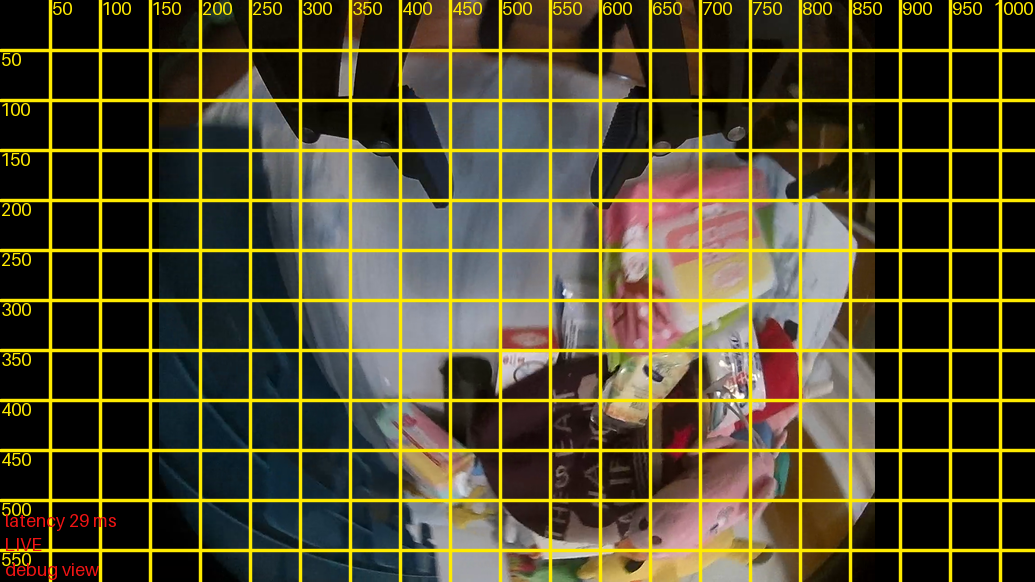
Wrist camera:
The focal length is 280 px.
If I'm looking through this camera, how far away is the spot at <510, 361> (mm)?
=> 175 mm
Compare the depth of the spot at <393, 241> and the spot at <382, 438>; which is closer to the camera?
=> the spot at <393, 241>
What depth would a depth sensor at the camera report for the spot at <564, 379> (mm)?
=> 169 mm
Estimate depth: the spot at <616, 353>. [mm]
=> 142 mm
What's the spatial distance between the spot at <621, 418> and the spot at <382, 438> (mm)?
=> 250 mm
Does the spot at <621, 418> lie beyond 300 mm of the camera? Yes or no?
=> no
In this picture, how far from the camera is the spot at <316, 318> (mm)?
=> 160 mm
